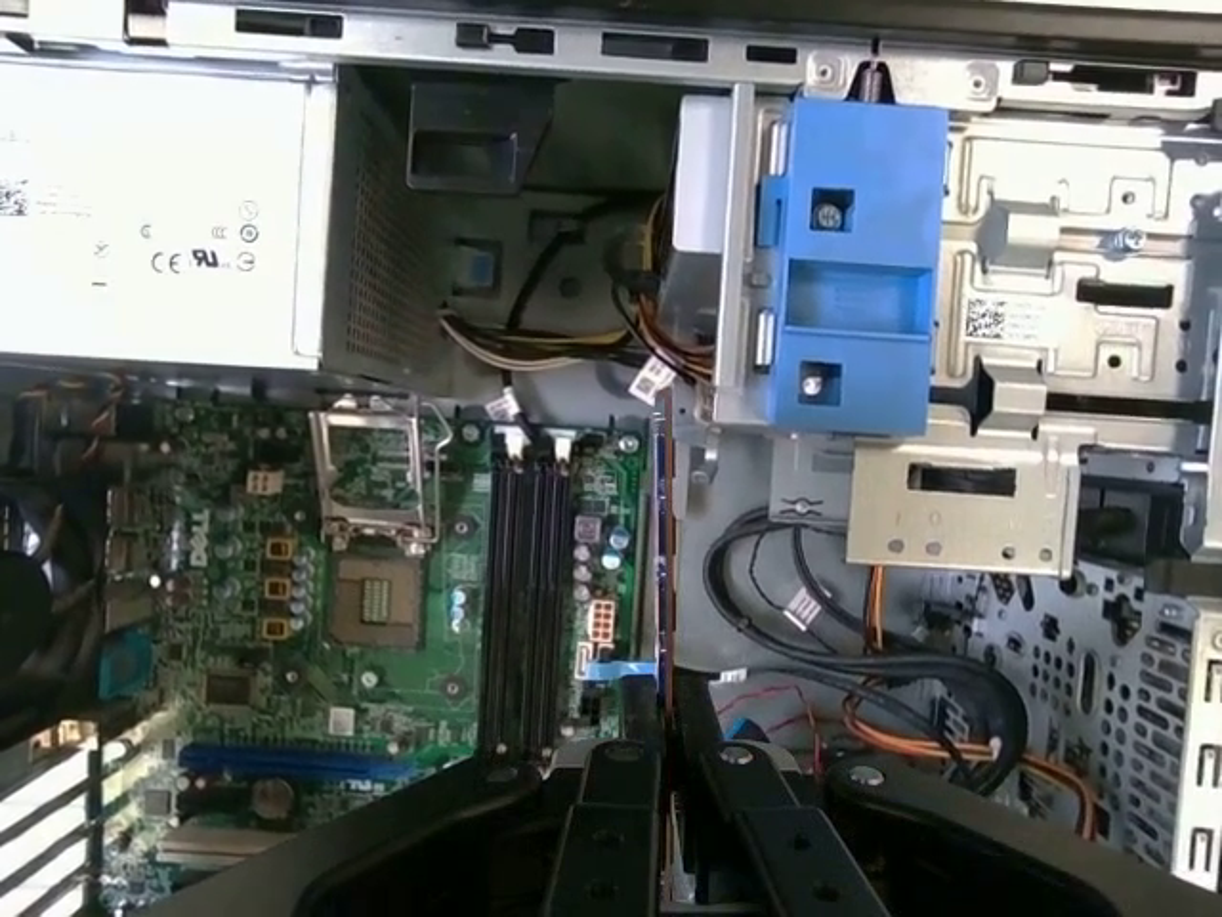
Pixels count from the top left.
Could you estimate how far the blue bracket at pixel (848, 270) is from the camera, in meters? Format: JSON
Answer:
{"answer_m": 0.190}
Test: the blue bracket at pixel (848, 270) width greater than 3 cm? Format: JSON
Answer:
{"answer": true}
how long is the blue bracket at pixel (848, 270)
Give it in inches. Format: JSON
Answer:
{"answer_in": 3.2}
